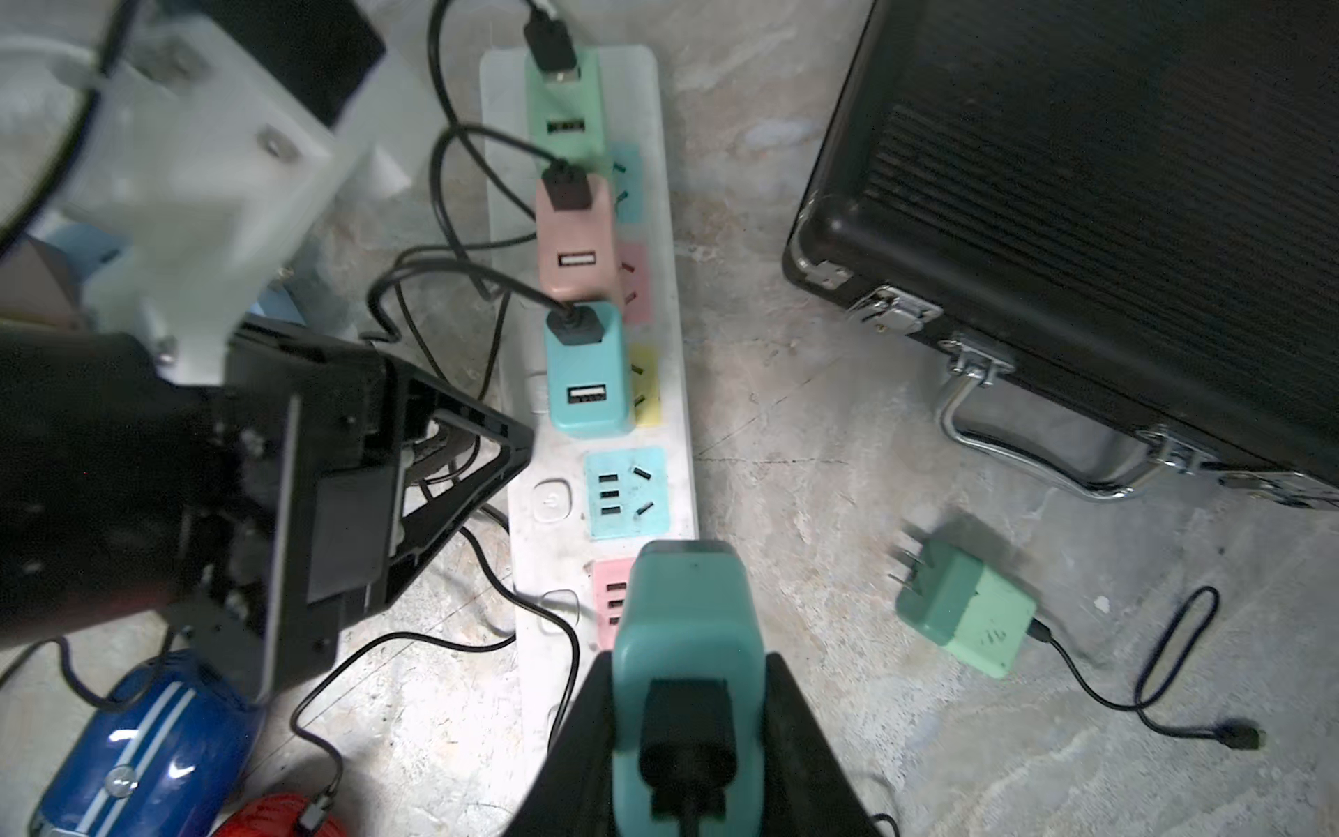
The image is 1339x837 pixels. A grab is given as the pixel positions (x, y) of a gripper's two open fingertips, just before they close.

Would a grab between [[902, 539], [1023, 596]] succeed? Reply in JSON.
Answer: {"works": true}

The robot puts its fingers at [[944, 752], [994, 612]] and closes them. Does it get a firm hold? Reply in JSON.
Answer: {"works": false, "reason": "finger_hits_object"}

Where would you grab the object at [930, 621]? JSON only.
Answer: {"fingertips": [[920, 663], [977, 540]]}

